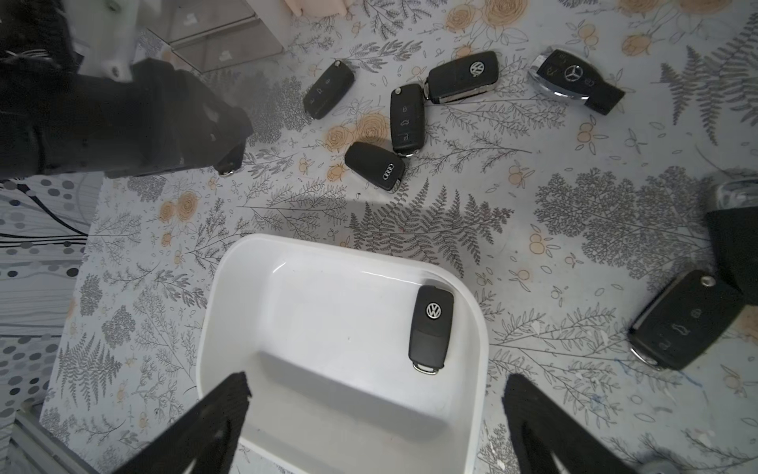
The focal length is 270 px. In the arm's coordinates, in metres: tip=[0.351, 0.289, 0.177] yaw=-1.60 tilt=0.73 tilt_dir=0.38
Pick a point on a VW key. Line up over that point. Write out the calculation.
VW key: pixel (431, 324)
Going straight down, the gripper lands at: (432, 334)
Error right in the picture ≈ -0.001 m
Error up in the picture ≈ 0.007 m
Picture right, in the arm's axes = (cos(yaw), sin(yaw)) = (cos(-1.60), sin(-1.60)) = (-0.029, -1.000)
Picture up, in the arm's axes = (-sin(yaw), cos(yaw)) = (1.000, -0.029)
Move = error right · picture right + error up · picture up = -0.001 · (-0.029, -1.000) + 0.007 · (1.000, -0.029) = (0.007, 0.001) m
Target = tip + move = (0.351, 0.289) + (0.007, 0.001) = (0.358, 0.290) m
Distance to move = √(0.007² + 0.001²) = 0.007 m
Lined up to begin with (within 0.02 m)? 0.007 < 0.02, so yes
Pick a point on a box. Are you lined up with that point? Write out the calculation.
Box: pixel (229, 287)
Going straight down, the gripper lands at: (432, 334)
Error right in the picture ≈ -0.194 m
Error up in the picture ≈ 0.036 m
Picture right, in the arm's axes = (cos(yaw), sin(yaw)) = (cos(-1.60), sin(-1.60)) = (-0.029, -1.000)
Picture up, in the arm's axes = (-sin(yaw), cos(yaw)) = (1.000, -0.029)
Move = error right · picture right + error up · picture up = -0.194 · (-0.029, -1.000) + 0.036 · (1.000, -0.029) = (0.042, 0.193) m
Target = tip + move = (0.351, 0.289) + (0.042, 0.193) = (0.393, 0.482) m
Distance to move = √(0.042² + 0.193²) = 0.198 m
Lined up (within 0.02 m)? 0.198 ≥ 0.02, so no
